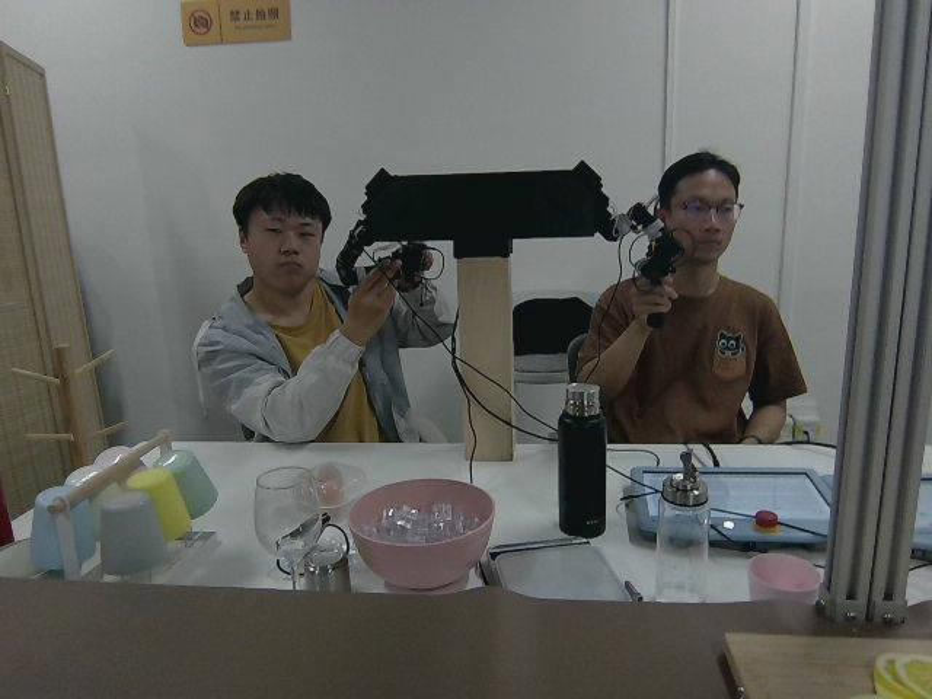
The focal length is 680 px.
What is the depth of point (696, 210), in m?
1.37
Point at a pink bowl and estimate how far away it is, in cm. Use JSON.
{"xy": [415, 567], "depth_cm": 80.2}
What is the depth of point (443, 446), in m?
1.35
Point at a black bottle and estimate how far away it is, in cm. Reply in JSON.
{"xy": [580, 428], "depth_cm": 95.9}
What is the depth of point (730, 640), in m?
0.59
